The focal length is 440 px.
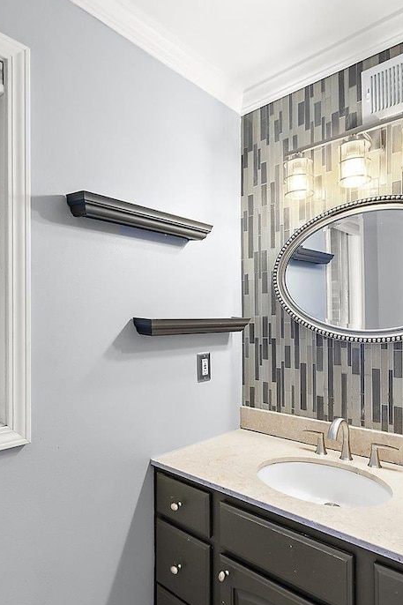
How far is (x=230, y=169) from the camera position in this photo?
2157mm

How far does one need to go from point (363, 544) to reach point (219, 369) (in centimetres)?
106

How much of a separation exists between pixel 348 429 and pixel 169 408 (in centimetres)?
71

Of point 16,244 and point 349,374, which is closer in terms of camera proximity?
point 16,244

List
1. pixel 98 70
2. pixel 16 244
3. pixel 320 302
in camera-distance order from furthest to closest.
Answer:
1. pixel 320 302
2. pixel 98 70
3. pixel 16 244

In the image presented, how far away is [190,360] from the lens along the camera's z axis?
1893 millimetres

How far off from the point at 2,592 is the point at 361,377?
1.41 metres

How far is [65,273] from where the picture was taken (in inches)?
57.1

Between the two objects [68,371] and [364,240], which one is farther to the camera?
[364,240]

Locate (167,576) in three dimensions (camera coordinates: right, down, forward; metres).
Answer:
(-0.13, 1.04, 1.64)

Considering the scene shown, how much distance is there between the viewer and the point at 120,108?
5.38 ft

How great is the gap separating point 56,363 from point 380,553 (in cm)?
105

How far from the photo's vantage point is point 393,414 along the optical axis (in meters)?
1.65

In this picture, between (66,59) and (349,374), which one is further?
(349,374)

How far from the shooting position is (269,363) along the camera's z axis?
2.06 m

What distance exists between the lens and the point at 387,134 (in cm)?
170

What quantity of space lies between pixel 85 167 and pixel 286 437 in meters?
1.39

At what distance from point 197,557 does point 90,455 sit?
1.71 ft

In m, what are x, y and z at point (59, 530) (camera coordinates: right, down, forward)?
(-0.45, 0.72, 1.39)

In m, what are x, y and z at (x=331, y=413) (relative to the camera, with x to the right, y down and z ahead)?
(0.54, 0.47, 1.83)

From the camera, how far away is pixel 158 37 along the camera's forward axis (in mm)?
1756

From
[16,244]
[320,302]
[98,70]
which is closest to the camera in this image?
[16,244]

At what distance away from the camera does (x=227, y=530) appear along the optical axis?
4.64ft
